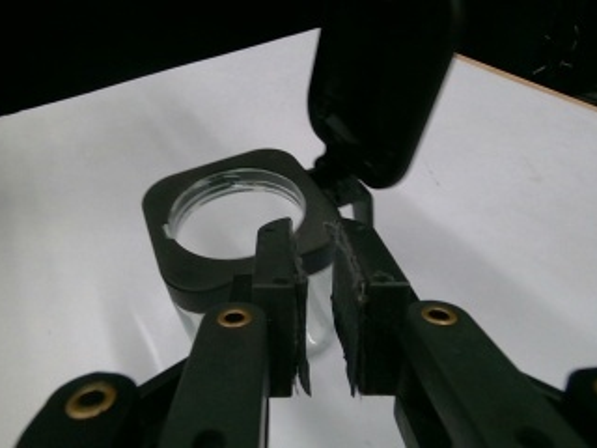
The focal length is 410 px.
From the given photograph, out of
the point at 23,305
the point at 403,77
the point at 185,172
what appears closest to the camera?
the point at 403,77

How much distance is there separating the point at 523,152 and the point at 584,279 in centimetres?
12.6

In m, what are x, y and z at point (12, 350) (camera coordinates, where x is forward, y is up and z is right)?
(0.215, -0.070, -0.158)

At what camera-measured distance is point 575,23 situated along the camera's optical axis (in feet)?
5.033

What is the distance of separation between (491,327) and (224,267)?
152 mm

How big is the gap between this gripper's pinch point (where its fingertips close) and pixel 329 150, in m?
0.079

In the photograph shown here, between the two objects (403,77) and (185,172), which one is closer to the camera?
(403,77)

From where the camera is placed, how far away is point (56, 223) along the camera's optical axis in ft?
0.944

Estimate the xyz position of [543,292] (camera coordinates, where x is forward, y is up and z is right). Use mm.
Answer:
(230, -38, 135)

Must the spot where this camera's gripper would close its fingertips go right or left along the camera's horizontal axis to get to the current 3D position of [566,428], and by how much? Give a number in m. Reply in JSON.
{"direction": "right", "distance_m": 0.028}

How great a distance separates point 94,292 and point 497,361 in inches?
9.44

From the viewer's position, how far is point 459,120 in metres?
0.362

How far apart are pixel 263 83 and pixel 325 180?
292 millimetres

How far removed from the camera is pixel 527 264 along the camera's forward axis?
0.245 m

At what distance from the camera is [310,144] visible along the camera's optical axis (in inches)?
13.63

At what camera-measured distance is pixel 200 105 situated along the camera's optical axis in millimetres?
405

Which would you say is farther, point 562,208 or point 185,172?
point 562,208

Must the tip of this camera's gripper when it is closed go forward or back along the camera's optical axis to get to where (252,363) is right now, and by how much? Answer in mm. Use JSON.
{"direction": "back", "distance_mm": 55}

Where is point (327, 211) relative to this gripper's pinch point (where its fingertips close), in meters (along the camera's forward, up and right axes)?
(0.051, 0.011, 0.008)

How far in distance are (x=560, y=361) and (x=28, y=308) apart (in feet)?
0.953

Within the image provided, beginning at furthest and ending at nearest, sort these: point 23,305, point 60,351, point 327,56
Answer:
point 23,305 > point 60,351 > point 327,56

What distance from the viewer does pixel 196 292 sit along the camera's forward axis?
137 millimetres

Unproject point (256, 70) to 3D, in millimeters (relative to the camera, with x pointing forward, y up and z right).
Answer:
(459, 175, -48)

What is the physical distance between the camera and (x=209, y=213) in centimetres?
28.7

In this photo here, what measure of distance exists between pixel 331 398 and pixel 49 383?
0.143 metres

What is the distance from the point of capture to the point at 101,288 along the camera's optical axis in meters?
0.244
